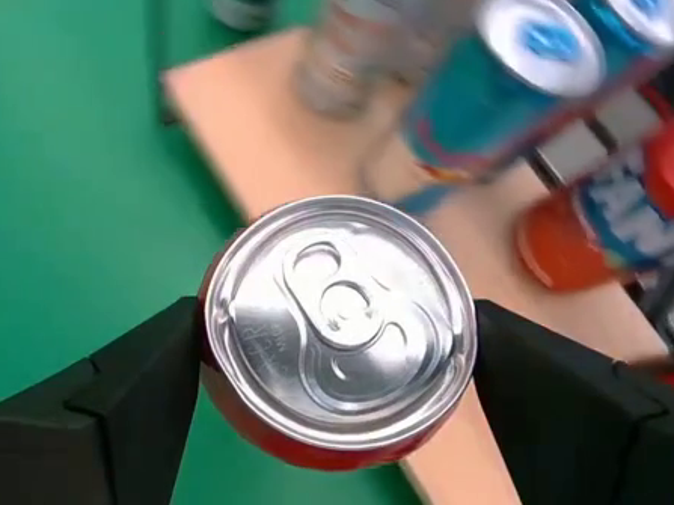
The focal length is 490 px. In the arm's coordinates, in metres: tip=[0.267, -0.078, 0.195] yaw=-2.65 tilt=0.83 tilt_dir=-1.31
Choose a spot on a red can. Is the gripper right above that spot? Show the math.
Red can: at (340, 324)
Spot straight below the gripper: (339, 320)
Gap right in the picture ≈ -0.005 m
Gap up in the picture ≈ -0.005 m
Picture right, in the arm's axes = (cos(yaw), sin(yaw)) = (cos(-2.65), sin(-2.65)) = (-0.882, -0.472)
Picture up, in the arm's axes = (-sin(yaw), cos(yaw)) = (0.472, -0.882)
Move = gap right × picture right + gap up × picture up = -0.005 × (-0.882, -0.472) + (-0.005) × (0.472, -0.882) = (0.002, 0.007) m
New position = tip + move = (0.267, -0.078) + (0.002, 0.007) = (0.269, -0.071) m
Length of the move = √(0.002² + 0.007²) = 0.007 m
Lined up (within 0.02 m)? 0.007 < 0.02, so yes
